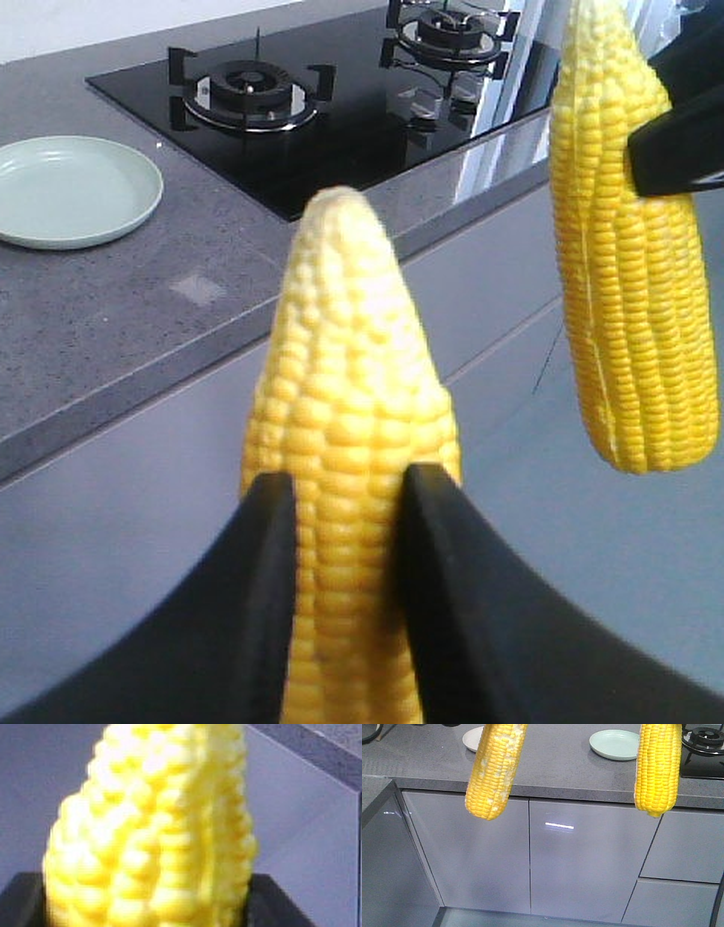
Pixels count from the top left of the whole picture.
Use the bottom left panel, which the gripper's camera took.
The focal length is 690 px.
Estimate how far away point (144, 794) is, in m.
0.098
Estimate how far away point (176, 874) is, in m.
0.100
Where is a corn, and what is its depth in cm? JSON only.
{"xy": [161, 857], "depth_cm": 9.9}
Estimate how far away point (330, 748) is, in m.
0.626
